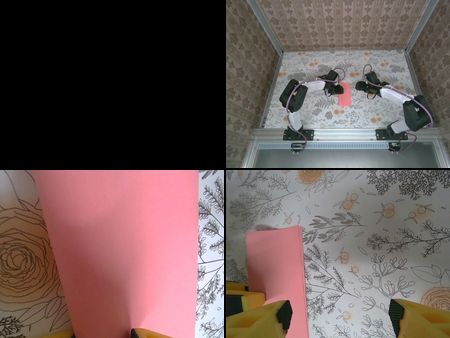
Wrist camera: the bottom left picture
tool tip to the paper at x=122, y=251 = 4.5 centimeters
